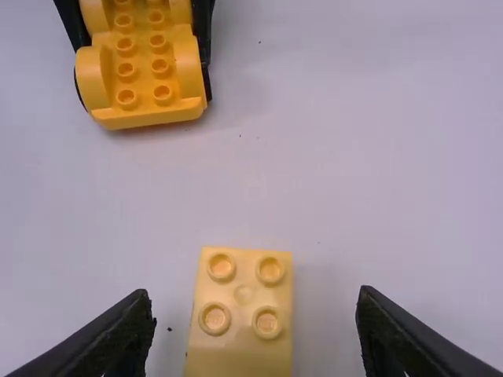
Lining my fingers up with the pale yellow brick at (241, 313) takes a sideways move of 0.4cm left.
